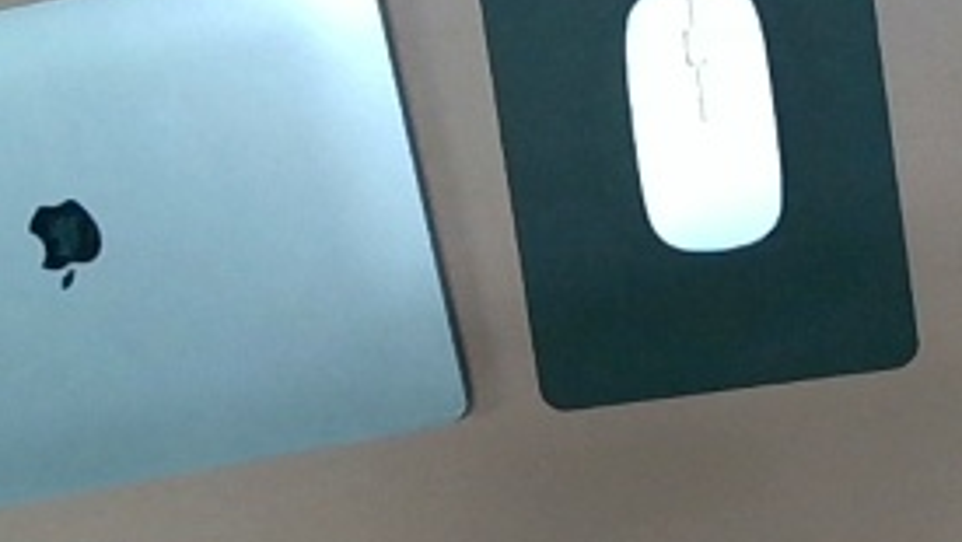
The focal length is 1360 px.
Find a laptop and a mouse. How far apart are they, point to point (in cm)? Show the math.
Laptop: pixel (96, 239), depth: about 57.7 cm
Mouse: pixel (701, 96), depth: about 56.9 cm
Difference in the image plane: about 26.5 cm
Depth difference = 57.7 - 56.9 = 0.8 cm
Total distance = sqrt(difference in the image plane^2 + depth difference^2) = sqrt(26.5^2 + 0.8^2) = 26.5 cm
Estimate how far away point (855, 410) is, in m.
0.579
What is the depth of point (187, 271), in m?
0.576
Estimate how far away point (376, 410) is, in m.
0.578
